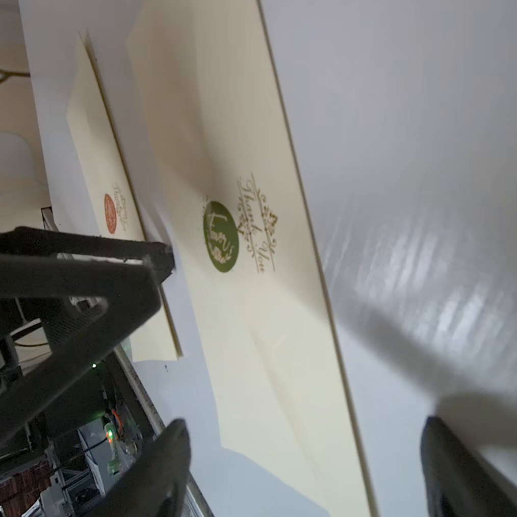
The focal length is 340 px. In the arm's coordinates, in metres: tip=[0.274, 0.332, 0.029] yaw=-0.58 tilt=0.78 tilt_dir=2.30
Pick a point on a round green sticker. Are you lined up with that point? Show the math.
Round green sticker: pixel (217, 221)
Where the gripper would land if it went straight down: (359, 393)
Error right in the picture ≈ -0.079 m
Error up in the picture ≈ 0.043 m
Picture right, in the arm's axes = (cos(yaw), sin(yaw)) = (cos(-0.58), sin(-0.58)) = (0.836, -0.548)
Picture up, in the arm's axes = (-sin(yaw), cos(yaw)) = (0.548, 0.836)
Move = error right × picture right + error up × picture up = -0.079 × (0.836, -0.548) + 0.043 × (0.548, 0.836) = (-0.042, 0.079) m
New position = tip + move = (0.274, 0.332) + (-0.042, 0.079) = (0.232, 0.411) m
Distance to move = √((-0.042)² + 0.079²) = 0.089 m
Lined up (within 0.02 m)? 0.089 ≥ 0.02, so no
